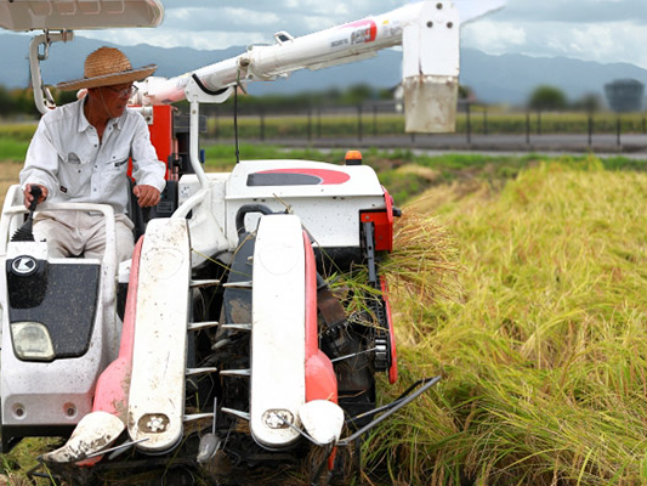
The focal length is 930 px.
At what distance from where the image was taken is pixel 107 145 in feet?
15.6

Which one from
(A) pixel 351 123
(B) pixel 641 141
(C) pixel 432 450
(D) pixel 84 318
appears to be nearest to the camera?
(D) pixel 84 318

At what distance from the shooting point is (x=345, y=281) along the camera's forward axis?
14.7ft

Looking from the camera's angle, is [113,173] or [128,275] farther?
[113,173]

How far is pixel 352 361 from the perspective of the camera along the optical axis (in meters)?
4.12

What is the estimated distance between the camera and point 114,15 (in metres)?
4.71

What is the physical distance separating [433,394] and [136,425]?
7.74ft

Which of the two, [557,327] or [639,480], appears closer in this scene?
[639,480]

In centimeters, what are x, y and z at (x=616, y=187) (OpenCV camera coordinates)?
(390, -74, 1253)

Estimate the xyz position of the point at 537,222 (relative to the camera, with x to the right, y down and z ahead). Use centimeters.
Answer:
(228, -21, 1001)

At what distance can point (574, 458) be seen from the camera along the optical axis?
407 cm

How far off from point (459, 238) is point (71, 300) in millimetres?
6246

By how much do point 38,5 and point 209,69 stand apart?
0.93 m

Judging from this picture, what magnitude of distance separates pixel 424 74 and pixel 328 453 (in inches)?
73.5

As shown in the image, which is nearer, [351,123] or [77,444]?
[77,444]

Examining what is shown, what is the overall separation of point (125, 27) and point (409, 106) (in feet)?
5.29

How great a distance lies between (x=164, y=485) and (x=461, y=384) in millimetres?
2223

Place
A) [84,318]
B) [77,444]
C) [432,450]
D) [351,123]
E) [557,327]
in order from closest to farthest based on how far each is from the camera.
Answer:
1. [77,444]
2. [84,318]
3. [432,450]
4. [557,327]
5. [351,123]

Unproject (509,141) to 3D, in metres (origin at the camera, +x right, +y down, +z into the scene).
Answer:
(5.94, -3.24, 29.98)

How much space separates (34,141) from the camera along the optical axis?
181 inches

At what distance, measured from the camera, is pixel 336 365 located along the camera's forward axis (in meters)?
4.10

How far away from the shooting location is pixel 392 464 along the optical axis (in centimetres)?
464

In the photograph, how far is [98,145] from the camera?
4.71m
